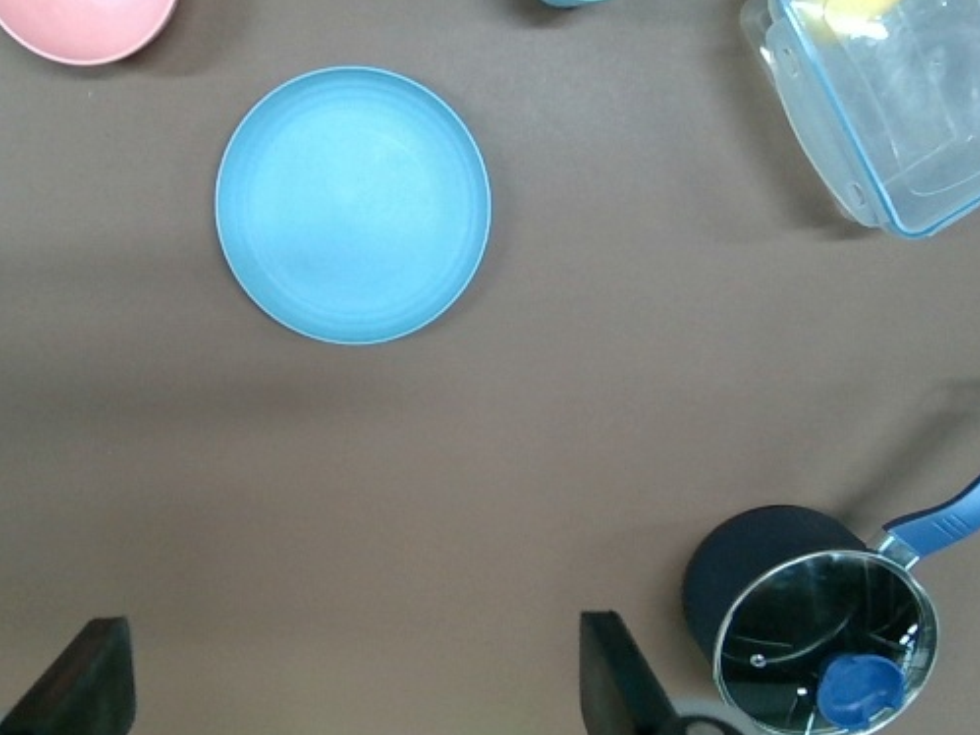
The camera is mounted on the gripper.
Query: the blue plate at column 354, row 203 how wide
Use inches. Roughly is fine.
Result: 8
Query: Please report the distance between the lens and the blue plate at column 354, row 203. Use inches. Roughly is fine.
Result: 22
